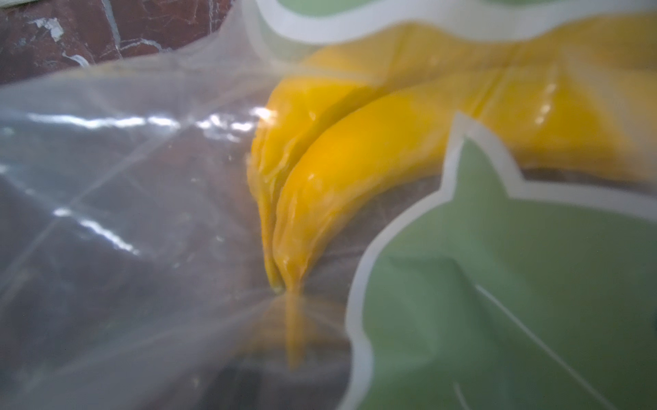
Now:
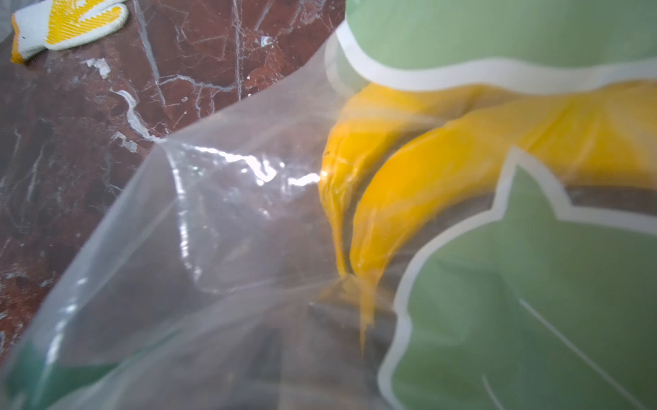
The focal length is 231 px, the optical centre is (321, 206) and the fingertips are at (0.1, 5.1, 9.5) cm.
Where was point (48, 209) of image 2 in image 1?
out of view
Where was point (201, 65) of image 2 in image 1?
[169, 28]
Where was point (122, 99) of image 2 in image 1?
[77, 65]
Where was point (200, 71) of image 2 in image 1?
[168, 35]
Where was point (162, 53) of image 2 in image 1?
[124, 14]
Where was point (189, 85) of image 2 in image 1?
[154, 51]
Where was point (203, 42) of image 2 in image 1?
[171, 2]
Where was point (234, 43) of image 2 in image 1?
[207, 5]
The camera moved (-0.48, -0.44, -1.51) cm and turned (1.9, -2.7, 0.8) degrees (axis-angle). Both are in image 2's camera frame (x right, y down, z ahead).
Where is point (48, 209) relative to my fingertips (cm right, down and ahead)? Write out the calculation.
Match in image 1: out of view, so can't triangulate
Estimated depth ≈ 19.9 cm
Right of the camera = (x - centre x) × depth / focal length = (48 - 321) × 19.9 / 231 = -23.5 cm
Down from the camera = (y - centre y) × depth / focal length = (209 - 206) × 19.9 / 231 = 0.3 cm
Offset = (right, down, depth) - fingertips = (-23.5, 0.3, 19.9) - (0.1, 5.1, 9.5) = (-23.6, -4.8, 10.4) cm
Would the fingertips close on that exact spot? no
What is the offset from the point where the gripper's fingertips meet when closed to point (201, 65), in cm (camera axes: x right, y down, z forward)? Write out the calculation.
Match in image 1: (169, 28)
Lens distortion: small
Corrected for the turn = (169, 28) rotated by (-1.9, 2.7, -0.8) degrees = (185, 47)
Shift in y = 47 - 65 = -18 px
Pixels from centre = 47 - 206 = -159 px
Depth = (focal length × move down - pixels from centre × move ahead) / shift = (231 × (-0.44) - (-159) × (-1.51)) / (-18) = (-101.64 - 240.09) / (-18) = -341.73 / (-18) = 19.0 cm
Right of the camera ≈ -9.8 cm
Down from the camera ≈ -10.9 cm
Offset = (right, down, depth) - fingertips = (-9.8, -10.9, 19.0) - (0.1, 5.1, 9.5) = (-9.9, -16.0, 9.5) cm
Would the fingertips close on that exact spot? no
